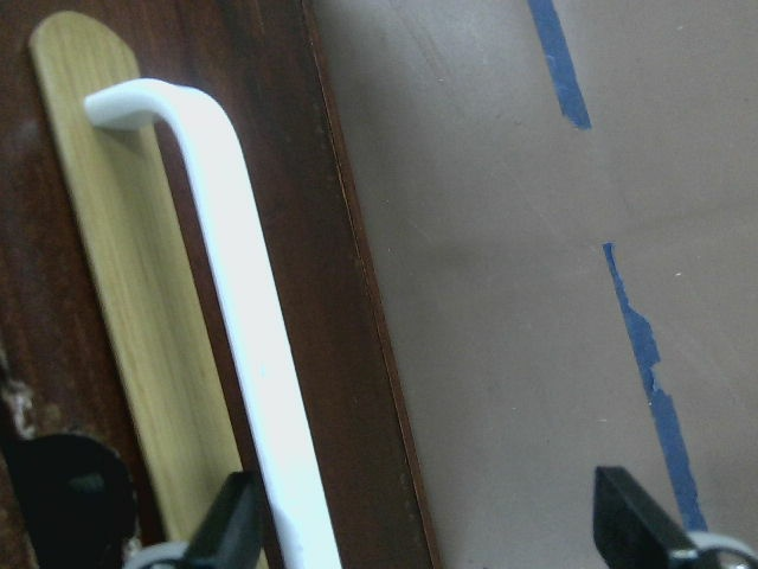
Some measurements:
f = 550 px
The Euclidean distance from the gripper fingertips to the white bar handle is thirteen centimetres.
